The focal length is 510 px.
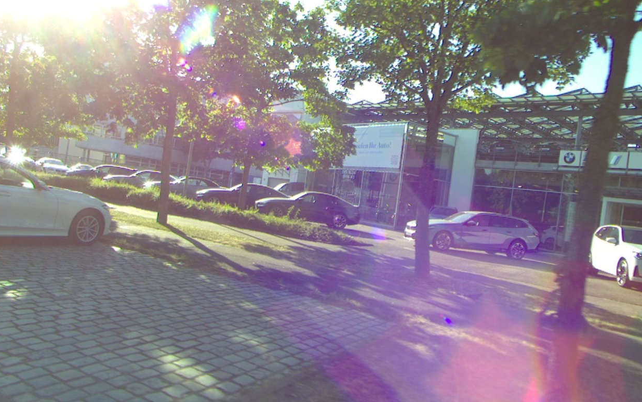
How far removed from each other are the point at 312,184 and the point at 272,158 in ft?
61.4

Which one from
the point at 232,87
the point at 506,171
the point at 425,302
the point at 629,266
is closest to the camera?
the point at 425,302

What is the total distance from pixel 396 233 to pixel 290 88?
1193 centimetres

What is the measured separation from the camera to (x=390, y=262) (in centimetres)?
1274

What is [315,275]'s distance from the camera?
934 centimetres

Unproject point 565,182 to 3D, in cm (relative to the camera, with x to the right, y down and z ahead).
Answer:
(1282, -92, 2713)

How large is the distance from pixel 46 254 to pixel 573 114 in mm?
27727

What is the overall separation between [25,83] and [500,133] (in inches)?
1396

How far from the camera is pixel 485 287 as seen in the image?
1056cm

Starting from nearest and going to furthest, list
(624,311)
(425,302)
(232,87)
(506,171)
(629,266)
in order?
(425,302), (624,311), (232,87), (629,266), (506,171)

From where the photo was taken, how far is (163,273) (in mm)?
8001

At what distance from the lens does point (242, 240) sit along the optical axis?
1303cm

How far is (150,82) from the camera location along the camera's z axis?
15296 mm

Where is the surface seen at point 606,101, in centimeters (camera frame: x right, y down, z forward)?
(230, -77, 417)

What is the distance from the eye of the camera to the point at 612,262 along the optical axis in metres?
15.0

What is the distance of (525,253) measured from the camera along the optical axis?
18979 mm

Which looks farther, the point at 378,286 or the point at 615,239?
the point at 615,239

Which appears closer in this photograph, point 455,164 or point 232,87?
point 232,87

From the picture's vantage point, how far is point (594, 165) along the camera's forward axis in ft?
13.6

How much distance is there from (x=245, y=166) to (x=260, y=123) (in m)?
1.59

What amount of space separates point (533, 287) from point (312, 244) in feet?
19.2

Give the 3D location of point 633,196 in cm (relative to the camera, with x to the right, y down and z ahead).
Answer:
(1461, -19, 2421)

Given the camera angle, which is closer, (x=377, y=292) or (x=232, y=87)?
(x=377, y=292)
